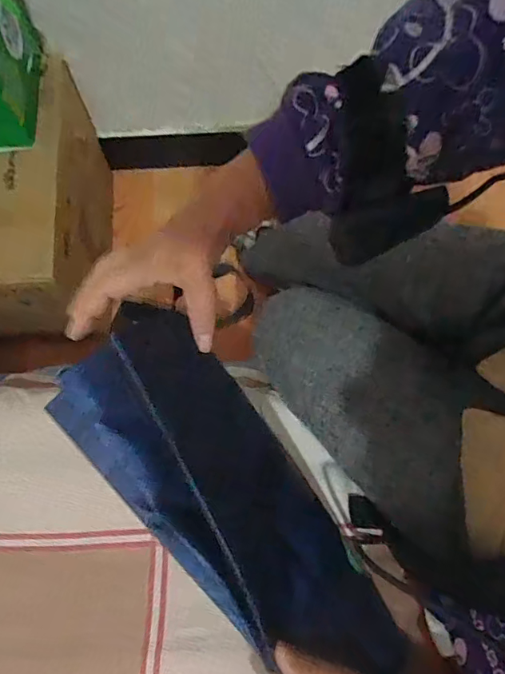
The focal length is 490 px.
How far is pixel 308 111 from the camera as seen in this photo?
0.30 metres

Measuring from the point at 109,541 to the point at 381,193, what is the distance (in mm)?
393

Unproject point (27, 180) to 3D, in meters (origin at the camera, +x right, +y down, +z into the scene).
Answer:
(-0.342, -0.227, 0.774)

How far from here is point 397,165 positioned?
31.3cm

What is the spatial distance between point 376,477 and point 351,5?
0.73 m

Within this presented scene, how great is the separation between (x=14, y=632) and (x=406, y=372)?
1.418 ft

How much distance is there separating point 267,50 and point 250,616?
89.7cm

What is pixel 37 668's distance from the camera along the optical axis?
0.39 meters

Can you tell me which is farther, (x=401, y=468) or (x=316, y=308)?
(x=316, y=308)

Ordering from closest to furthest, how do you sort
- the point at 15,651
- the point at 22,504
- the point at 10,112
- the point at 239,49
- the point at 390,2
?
the point at 15,651
the point at 22,504
the point at 10,112
the point at 390,2
the point at 239,49

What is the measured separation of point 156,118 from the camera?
1.03 m

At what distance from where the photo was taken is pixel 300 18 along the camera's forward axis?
2.800ft

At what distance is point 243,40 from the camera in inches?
35.04

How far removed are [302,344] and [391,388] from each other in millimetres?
95

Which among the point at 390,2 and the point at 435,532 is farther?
the point at 390,2

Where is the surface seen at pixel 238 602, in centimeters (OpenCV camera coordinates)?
(-0.9, 17.5, 29.5)

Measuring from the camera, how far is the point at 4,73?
2.353 ft

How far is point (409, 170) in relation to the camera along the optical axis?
315mm

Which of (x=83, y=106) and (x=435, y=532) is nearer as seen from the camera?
(x=435, y=532)

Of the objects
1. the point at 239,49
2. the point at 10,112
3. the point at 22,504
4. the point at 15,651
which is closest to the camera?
the point at 15,651

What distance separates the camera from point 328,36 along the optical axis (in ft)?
2.90

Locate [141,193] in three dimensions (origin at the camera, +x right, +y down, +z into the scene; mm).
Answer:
(-254, -311, 1170)

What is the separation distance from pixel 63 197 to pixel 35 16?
27.1 centimetres
